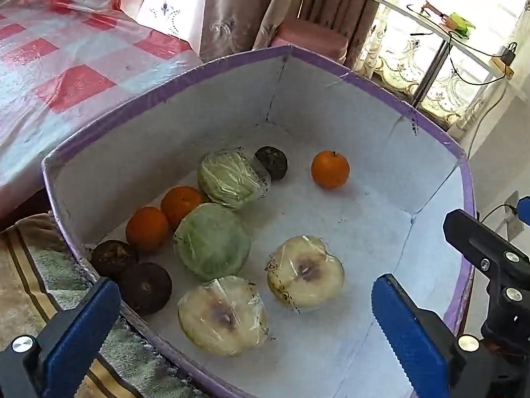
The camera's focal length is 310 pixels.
Planning a pinch grasp: is the orange seen at [328, 168] narrower than the 3 inches finger gap? Answer yes or no. Answer: yes
What is the distance between the camera and the red-and-white checked plastic cloth seen at [36, 20]? [inches] Roughly is fine. Don't use digits. Answer: twelve inches
Estimate depth: the orange seen at [328, 168]. [inches] Roughly is fine. Don't use digits. Answer: thirteen inches
